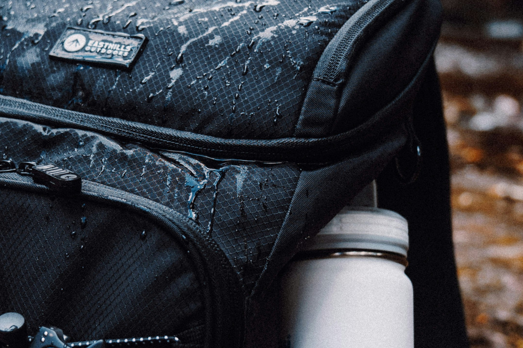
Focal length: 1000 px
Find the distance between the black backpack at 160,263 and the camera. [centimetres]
50.3 centimetres
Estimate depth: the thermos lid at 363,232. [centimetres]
55.7 centimetres
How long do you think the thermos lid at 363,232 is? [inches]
2.1 inches
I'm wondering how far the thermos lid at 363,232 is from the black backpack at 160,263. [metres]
0.125 metres
